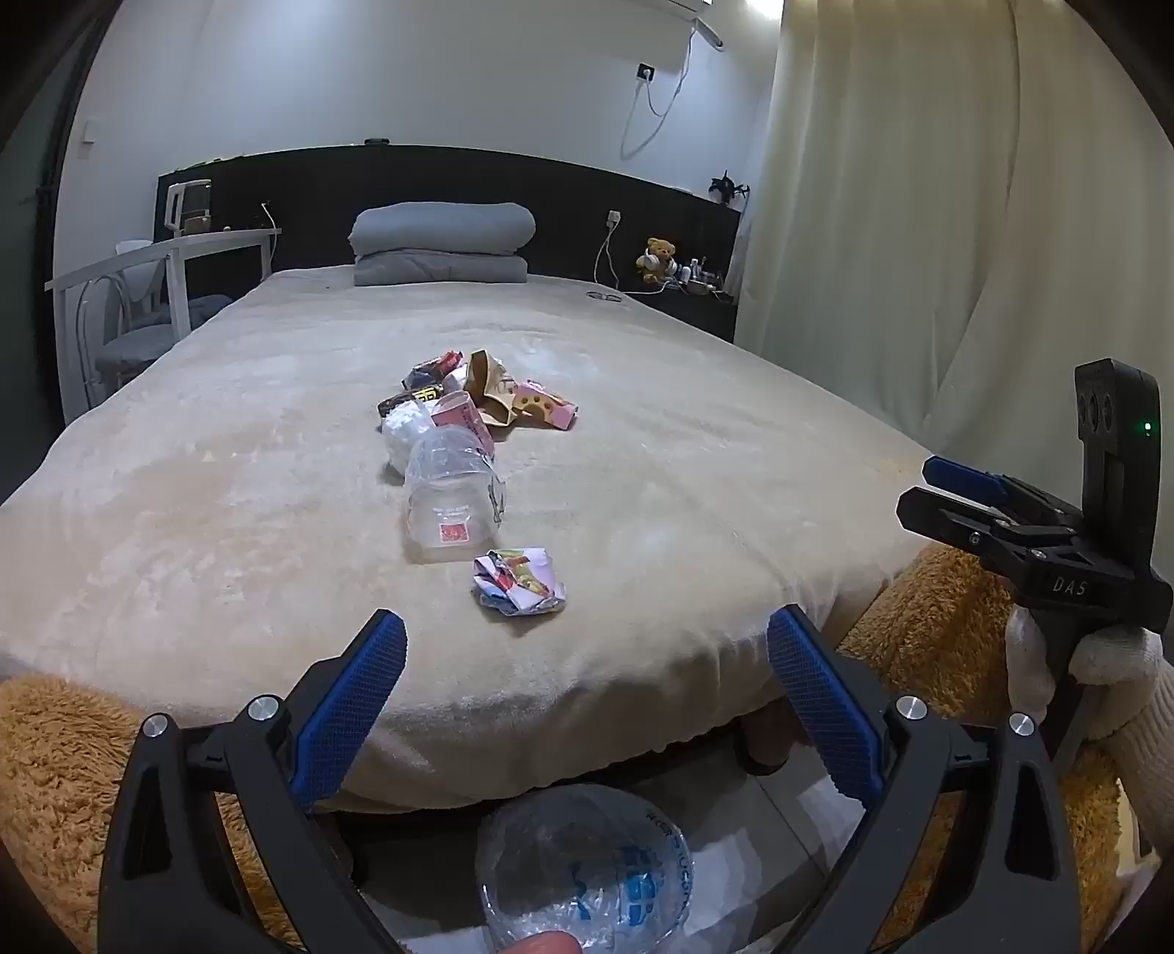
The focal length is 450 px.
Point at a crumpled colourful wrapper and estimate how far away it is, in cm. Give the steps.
Pixel: (519, 580)
Endpoints: (476, 584), (556, 579)
Apparent size = sqrt((556 - 476)^2 + (584 - 579)^2) = 80 px
Physical size ≈ 5.1 cm
Depth = focal length * physical size / apparent size = 450 * 5.1 / 80 = 28.7 cm
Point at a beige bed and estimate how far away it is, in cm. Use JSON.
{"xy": [221, 514], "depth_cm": 26.5}
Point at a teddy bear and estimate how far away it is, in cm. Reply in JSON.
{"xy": [657, 257], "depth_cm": 205.9}
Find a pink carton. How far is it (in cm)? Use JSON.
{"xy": [463, 415], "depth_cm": 35.3}
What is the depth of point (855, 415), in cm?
83.6
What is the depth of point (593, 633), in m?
0.28
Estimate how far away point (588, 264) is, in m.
2.02
